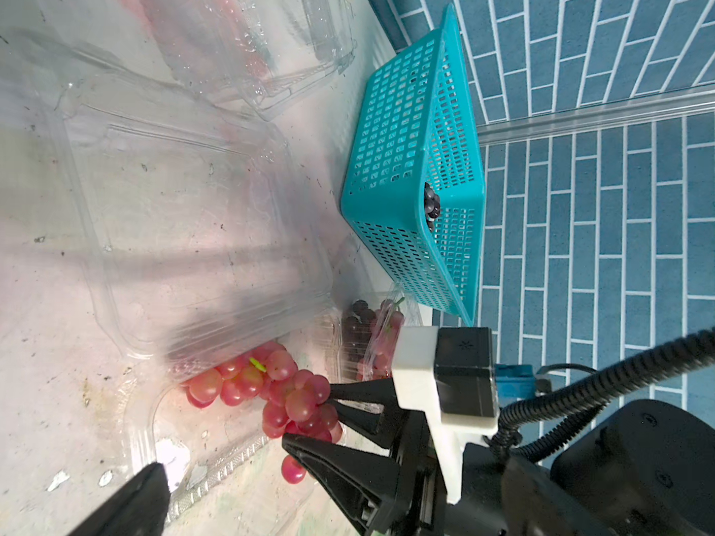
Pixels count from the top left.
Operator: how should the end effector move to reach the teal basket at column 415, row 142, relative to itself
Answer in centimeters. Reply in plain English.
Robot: 7.5 cm right, 4.2 cm up and 27.7 cm forward.
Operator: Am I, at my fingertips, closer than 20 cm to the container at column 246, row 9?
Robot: No.
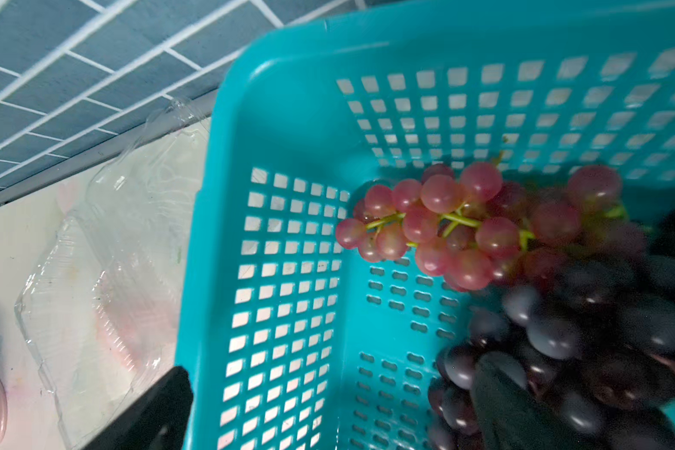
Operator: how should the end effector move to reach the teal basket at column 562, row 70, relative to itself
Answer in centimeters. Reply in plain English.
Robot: 8.0 cm right, 8.3 cm up and 4.5 cm forward.
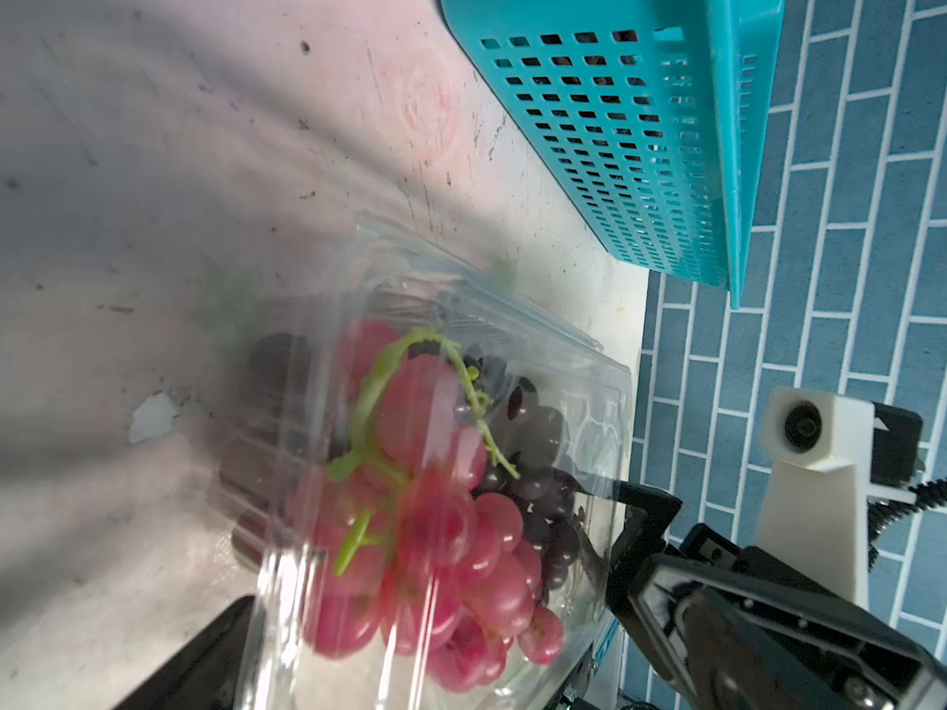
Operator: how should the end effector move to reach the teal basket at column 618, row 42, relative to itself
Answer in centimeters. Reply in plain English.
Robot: 4.7 cm right, 11.0 cm up and 10.6 cm forward.
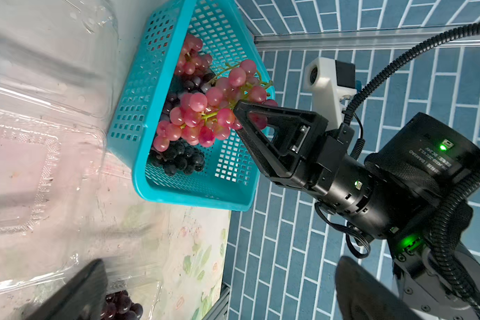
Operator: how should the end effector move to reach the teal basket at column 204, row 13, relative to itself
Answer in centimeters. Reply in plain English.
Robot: 2.5 cm left, 7.5 cm up and 30.4 cm forward.
